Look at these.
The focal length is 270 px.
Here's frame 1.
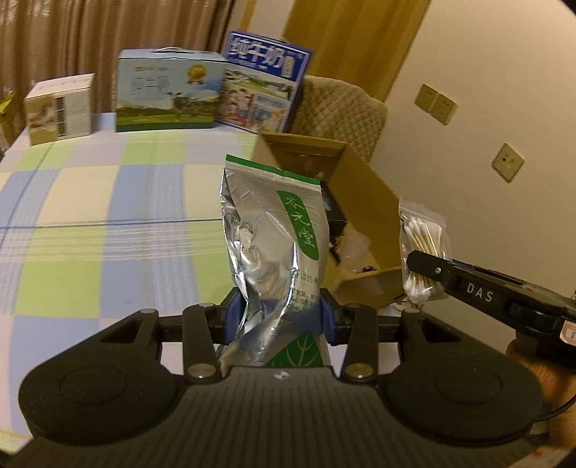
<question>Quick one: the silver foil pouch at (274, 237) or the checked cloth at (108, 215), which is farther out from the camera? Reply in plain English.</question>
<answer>The checked cloth.</answer>
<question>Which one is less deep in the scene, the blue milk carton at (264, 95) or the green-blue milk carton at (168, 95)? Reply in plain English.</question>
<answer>That's the green-blue milk carton.</answer>
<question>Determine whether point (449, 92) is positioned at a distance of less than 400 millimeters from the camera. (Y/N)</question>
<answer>N</answer>
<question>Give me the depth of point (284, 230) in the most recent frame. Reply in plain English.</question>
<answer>Approximately 145 millimeters.</answer>
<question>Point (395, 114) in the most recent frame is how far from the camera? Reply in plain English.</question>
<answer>Somewhere near 924 millimeters.</answer>
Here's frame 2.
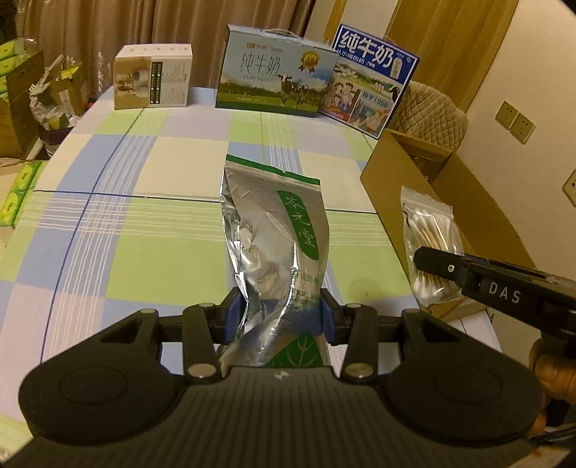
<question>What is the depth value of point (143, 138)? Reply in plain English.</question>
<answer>Roughly 460 millimeters from the viewpoint.</answer>
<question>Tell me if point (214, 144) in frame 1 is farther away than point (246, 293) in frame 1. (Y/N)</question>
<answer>Y</answer>
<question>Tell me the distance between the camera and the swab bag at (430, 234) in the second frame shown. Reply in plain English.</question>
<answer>Close to 194 millimeters.</answer>
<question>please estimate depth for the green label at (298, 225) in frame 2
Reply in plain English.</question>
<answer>The depth is 154 millimeters.</answer>
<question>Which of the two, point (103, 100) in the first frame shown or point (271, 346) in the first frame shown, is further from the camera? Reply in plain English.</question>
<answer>Point (103, 100) in the first frame shown is further.</answer>
